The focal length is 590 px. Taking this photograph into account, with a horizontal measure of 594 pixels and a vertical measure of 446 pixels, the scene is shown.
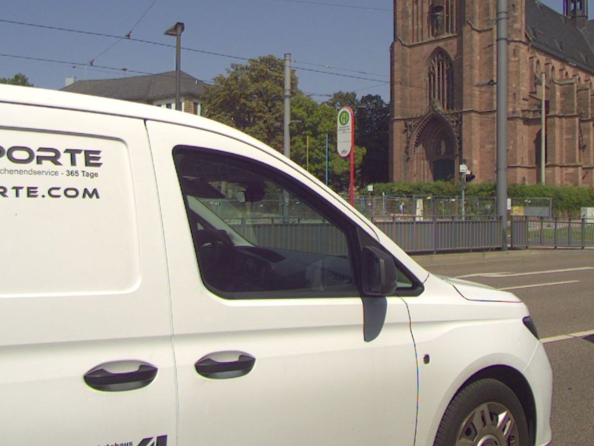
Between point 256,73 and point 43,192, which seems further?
point 256,73

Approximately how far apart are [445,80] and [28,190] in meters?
75.2

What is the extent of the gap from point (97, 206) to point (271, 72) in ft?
234

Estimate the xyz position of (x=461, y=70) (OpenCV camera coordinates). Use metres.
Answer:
(18.48, -16.69, 68.79)

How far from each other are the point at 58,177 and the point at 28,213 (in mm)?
141

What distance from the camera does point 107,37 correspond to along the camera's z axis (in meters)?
1.91

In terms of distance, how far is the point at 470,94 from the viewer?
6865cm

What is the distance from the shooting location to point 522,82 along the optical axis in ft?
250

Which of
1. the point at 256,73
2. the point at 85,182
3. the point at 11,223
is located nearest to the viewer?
the point at 11,223

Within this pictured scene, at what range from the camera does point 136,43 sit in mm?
1895

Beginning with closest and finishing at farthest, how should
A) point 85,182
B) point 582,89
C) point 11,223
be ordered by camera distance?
point 11,223 → point 85,182 → point 582,89

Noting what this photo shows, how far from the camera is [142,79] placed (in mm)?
1941

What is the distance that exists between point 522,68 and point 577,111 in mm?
8787

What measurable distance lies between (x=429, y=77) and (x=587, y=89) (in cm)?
2257

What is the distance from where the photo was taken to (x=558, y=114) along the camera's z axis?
7371 centimetres

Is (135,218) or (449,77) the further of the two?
(449,77)

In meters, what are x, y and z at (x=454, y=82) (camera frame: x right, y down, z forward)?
(18.18, -15.91, 71.11)

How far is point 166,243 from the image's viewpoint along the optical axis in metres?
3.05

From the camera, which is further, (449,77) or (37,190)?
(449,77)

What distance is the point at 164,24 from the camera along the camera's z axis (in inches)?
78.1

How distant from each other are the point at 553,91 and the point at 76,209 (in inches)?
3170

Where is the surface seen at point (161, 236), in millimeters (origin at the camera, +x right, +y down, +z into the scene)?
(-723, 69, 3072)

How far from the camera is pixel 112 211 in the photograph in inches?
70.1
